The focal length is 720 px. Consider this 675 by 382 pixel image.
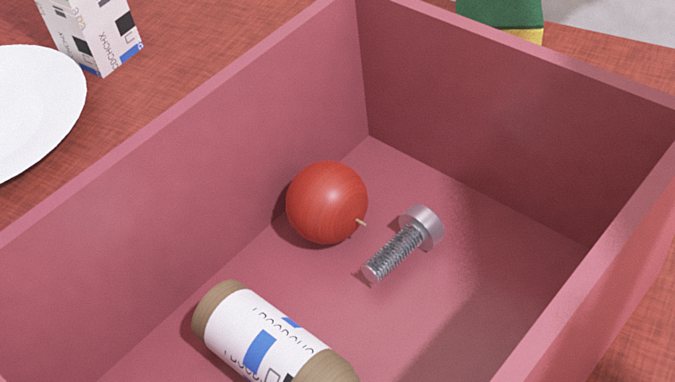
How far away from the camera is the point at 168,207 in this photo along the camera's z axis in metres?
0.530

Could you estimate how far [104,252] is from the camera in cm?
50.1

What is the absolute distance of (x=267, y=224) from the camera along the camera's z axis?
63.9 cm

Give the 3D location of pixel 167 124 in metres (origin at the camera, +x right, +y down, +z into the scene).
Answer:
(-0.116, -0.045, 0.493)

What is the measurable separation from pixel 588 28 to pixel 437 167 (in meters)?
0.338

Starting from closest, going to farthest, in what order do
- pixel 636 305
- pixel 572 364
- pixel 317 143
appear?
1. pixel 572 364
2. pixel 636 305
3. pixel 317 143

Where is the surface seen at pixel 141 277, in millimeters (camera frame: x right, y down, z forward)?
(-148, 65, 542)

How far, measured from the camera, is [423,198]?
25.34 inches

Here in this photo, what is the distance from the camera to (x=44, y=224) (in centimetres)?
45.0

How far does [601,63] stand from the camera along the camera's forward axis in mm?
744

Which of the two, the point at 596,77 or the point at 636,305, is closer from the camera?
the point at 596,77

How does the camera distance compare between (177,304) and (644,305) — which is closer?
(644,305)

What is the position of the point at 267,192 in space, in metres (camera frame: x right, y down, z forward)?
(-0.060, 0.002, 0.618)

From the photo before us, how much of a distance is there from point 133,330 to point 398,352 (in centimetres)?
20.7

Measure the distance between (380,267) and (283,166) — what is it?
0.412 ft

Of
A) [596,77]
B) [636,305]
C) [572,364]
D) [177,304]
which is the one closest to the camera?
[572,364]

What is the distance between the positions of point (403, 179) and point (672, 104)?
26.0 cm

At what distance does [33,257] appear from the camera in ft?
1.491

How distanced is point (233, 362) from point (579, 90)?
30.8cm

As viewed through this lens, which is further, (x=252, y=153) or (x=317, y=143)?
(x=317, y=143)

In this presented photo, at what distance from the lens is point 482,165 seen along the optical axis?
0.615 metres

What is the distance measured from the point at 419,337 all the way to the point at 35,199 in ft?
1.314

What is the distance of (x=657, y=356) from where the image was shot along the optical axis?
0.523 metres
